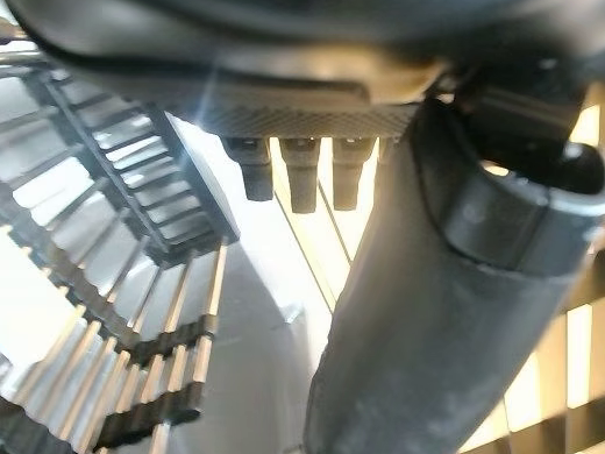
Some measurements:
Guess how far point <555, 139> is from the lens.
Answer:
Roughly 52 mm
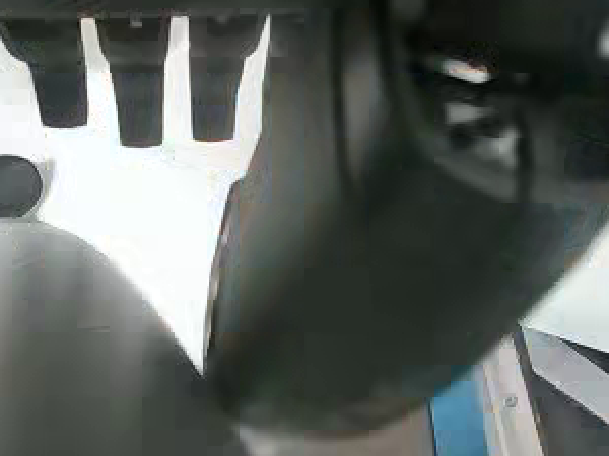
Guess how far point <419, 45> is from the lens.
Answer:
Roughly 46 mm
